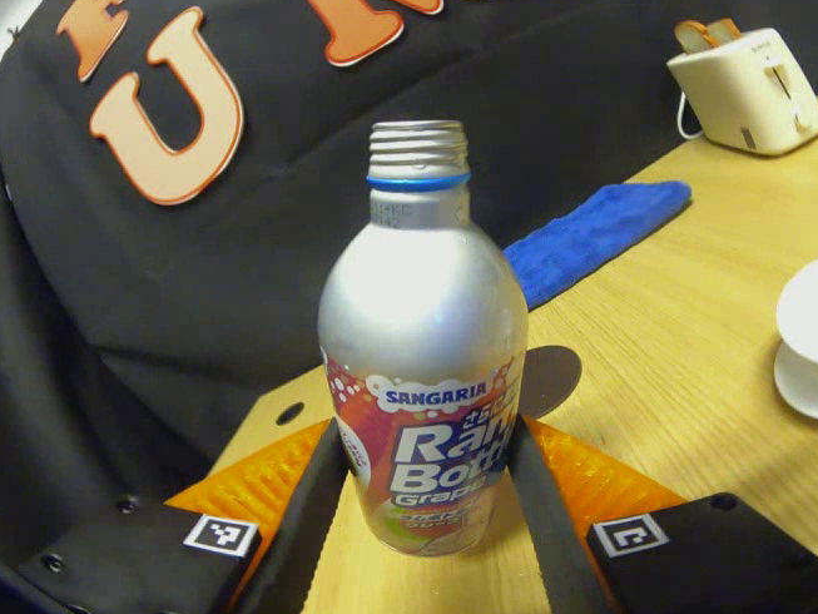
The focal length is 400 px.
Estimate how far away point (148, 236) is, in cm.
56.1
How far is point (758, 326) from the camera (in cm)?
18.4
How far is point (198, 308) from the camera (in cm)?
60.6
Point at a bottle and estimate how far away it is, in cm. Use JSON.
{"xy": [422, 302], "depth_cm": 8.9}
